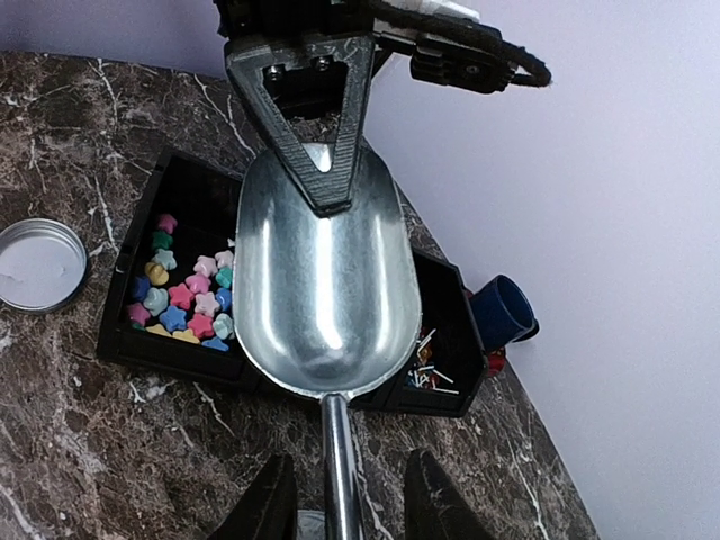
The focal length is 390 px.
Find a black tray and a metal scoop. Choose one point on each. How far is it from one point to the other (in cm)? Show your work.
Black tray: pixel (183, 188), depth ≈ 32.3 cm
Metal scoop: pixel (326, 295), depth ≈ 16.3 cm
Gap in the image plane ≈ 16.4 cm
Depth gap = 32.3 − 16.3 = 16.0 cm
Distance = √(gap in the image plane² + depth gap²) = √(16.4² + 16.0²) = 22.9 cm
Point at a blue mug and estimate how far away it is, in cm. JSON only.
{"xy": [501, 308], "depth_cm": 45.9}
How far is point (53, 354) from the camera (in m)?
0.22
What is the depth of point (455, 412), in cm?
38.2
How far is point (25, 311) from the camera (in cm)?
21.2
